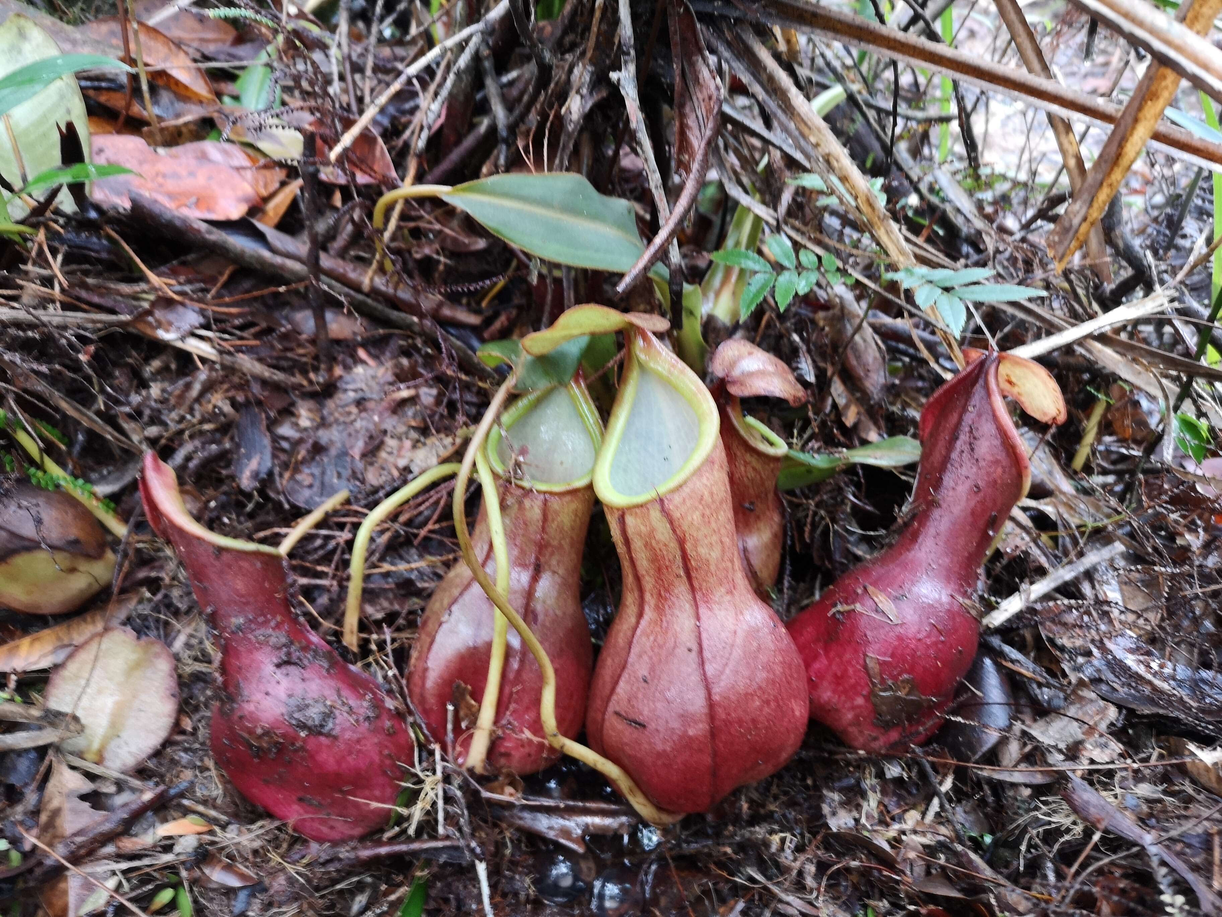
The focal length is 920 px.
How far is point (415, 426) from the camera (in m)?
0.356
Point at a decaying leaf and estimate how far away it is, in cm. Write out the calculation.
Position in the image: (179, 176)
Edges: (94, 162), (257, 191)
Size in the image = sqrt((257 - 94)**2 + (191 - 162)**2) = 166 px
Actual size ~ 6.5 cm
Distance from the camera = focal length * actual size / size in the image = 920 * 6.5 / 166 = 36.0 cm
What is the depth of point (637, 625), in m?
0.284
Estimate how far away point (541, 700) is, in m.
0.288
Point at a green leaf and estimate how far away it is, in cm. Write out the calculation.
Position in the image: (554, 219)
Edges: (441, 194), (644, 246)
Size in the image = sqrt((644 - 441)**2 + (246 - 194)**2) = 210 px
Actual size ~ 6.7 cm
Distance from the camera = focal length * actual size / size in the image = 920 * 6.7 / 210 = 29.4 cm
